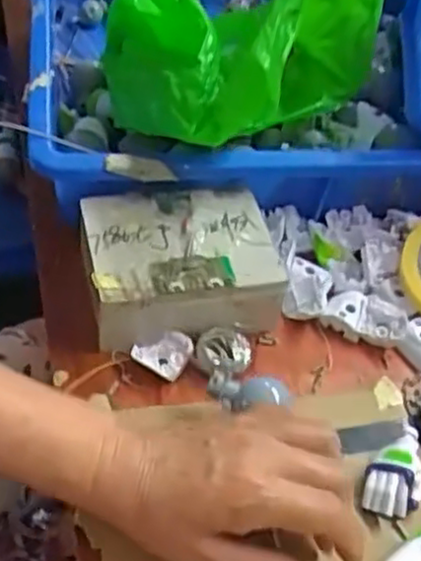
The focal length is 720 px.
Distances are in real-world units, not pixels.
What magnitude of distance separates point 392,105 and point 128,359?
0.965ft

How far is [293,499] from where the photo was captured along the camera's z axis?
0.34 meters

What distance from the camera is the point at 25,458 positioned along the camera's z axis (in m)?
0.35

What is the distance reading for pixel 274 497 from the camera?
0.34 meters

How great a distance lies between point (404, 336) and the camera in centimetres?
48.5

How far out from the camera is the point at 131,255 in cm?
45.2

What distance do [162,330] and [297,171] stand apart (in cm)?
14.7

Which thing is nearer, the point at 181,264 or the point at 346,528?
the point at 346,528

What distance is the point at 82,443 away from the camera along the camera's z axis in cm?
35.7

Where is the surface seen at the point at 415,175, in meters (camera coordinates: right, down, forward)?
(0.150, -0.077, 0.533)

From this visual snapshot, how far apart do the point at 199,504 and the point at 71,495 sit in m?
0.07

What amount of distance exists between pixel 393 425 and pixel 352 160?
7.11 inches

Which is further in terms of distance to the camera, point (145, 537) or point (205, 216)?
point (205, 216)

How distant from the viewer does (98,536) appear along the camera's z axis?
0.38 m

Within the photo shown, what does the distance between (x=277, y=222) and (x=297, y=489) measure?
0.24 m

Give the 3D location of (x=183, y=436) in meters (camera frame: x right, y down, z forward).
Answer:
(-0.014, 0.080, 0.370)

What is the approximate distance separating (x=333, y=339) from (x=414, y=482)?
11.6 centimetres

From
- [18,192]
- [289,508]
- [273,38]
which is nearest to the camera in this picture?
[289,508]

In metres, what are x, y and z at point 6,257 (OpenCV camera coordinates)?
(-0.197, -0.022, 0.689)

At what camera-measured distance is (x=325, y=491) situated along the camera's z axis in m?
0.35

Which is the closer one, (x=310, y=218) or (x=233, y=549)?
(x=233, y=549)

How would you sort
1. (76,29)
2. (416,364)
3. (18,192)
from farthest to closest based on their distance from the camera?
(18,192) > (76,29) > (416,364)

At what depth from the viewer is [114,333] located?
1.485ft
